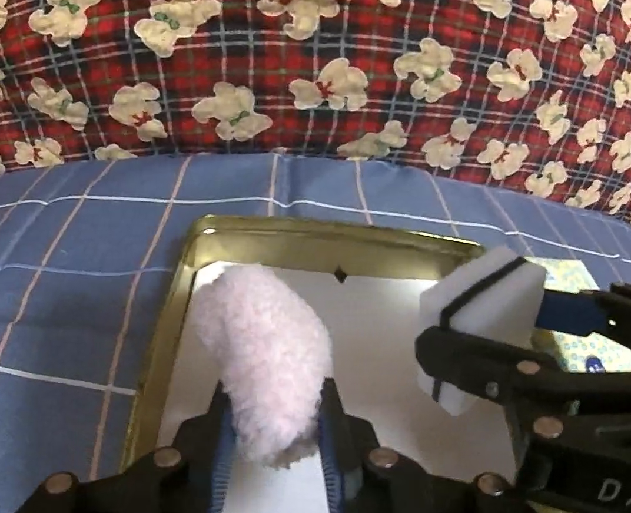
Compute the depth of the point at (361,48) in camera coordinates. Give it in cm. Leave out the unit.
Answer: 29.3
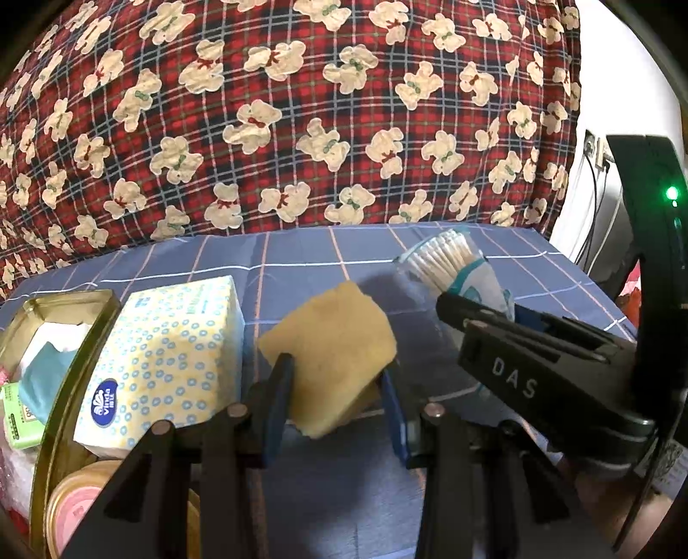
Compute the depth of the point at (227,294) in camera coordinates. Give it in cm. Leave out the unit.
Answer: 16.2
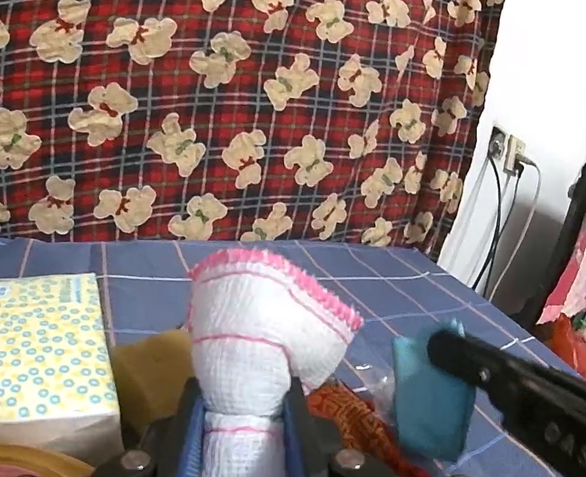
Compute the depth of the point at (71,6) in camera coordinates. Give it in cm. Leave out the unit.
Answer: 27.4
